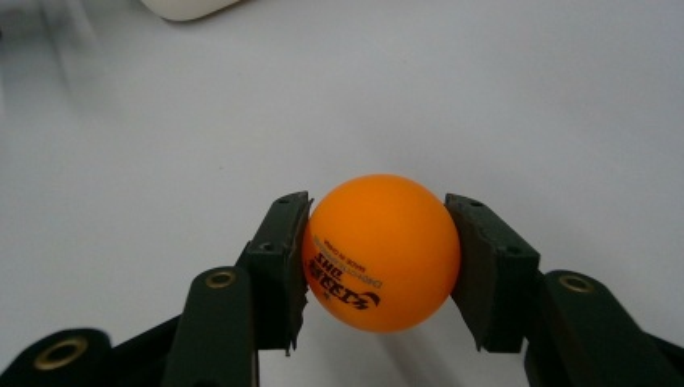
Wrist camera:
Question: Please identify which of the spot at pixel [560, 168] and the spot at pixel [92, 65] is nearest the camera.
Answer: spot at pixel [560, 168]

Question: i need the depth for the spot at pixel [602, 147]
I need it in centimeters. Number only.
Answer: 16.7

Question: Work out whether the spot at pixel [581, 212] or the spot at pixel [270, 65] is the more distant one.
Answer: spot at pixel [270, 65]

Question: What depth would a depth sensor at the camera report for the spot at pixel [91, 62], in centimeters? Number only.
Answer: 24.9

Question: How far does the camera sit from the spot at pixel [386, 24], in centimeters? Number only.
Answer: 23.6

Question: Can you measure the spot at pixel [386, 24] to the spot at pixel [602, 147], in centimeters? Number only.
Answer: 14.9

